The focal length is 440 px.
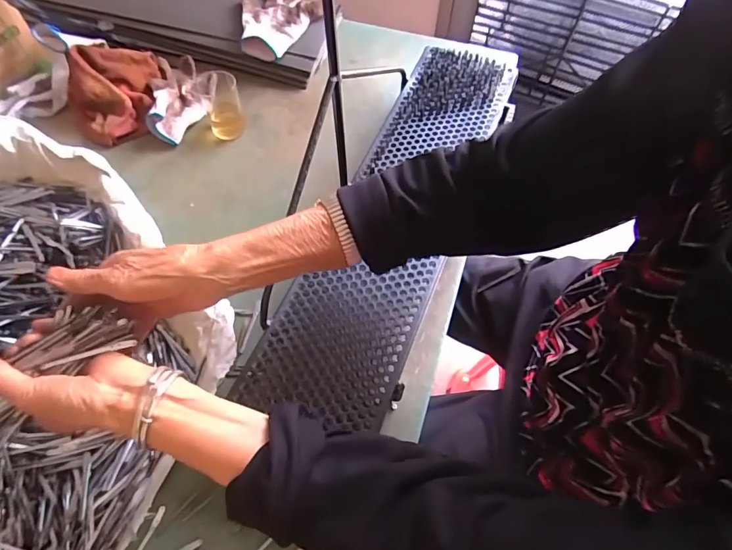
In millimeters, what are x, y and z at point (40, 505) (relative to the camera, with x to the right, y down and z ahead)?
(-318, 225, 426)

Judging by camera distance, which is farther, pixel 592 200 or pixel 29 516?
pixel 29 516

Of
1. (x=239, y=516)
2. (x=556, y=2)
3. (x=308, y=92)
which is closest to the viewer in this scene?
(x=239, y=516)

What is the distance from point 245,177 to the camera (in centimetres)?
67.0

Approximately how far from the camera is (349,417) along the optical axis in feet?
1.370

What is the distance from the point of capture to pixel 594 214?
0.353m

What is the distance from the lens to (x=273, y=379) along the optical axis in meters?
0.425

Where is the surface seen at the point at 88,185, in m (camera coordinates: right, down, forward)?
(-0.380, -0.122, 0.597)

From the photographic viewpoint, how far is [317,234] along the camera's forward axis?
14.42 inches

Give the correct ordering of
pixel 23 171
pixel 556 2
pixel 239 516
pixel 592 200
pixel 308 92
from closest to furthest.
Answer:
pixel 239 516
pixel 592 200
pixel 23 171
pixel 308 92
pixel 556 2

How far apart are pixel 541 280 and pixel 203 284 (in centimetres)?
45.1

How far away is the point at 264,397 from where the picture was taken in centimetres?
41.6

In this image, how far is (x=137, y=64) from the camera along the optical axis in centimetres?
69.1

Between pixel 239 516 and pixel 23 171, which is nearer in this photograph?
pixel 239 516

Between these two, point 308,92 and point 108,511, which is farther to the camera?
point 308,92

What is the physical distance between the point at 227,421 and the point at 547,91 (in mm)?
1658

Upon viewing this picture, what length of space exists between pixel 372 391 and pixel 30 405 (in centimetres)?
27.9

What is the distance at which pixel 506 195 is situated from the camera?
1.180 ft

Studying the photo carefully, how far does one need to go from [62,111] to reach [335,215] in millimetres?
583

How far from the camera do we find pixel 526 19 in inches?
55.91

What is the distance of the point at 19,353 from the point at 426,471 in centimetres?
32.8

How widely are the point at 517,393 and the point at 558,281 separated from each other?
0.162m

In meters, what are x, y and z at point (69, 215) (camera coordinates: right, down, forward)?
(-0.387, -0.077, 0.569)
